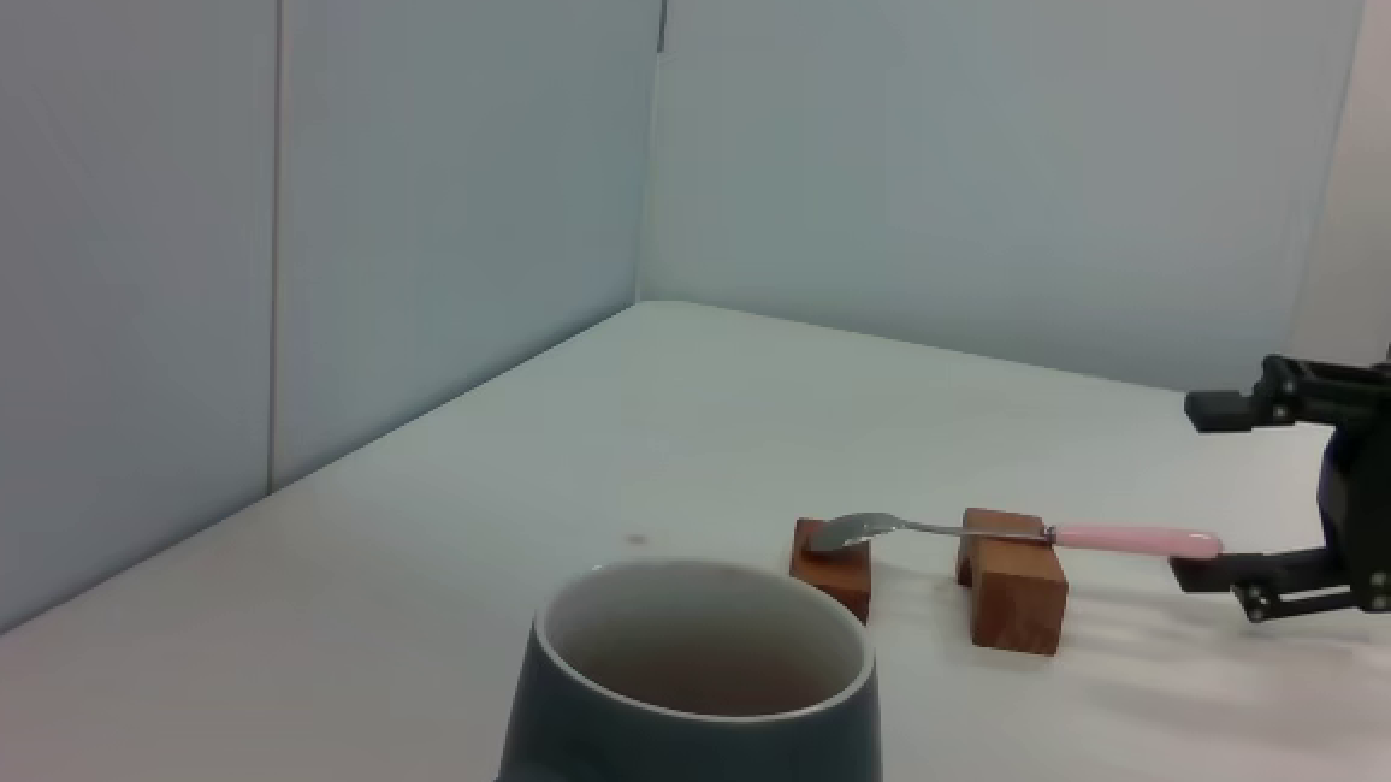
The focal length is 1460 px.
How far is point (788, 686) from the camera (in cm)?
35.4
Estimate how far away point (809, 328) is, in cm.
92.5
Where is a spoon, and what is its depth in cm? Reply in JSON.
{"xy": [853, 530], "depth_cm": 55.8}
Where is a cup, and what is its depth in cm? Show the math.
Pixel: (694, 773)
Endpoints: (506, 738), (877, 738)
Span in the image = 877 - 506 = 371 px
True span ≈ 8.1 cm
Distance = focal length · true span / span in the image = 1460 · 8.1 / 371 = 31.9 cm
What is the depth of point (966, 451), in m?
0.72
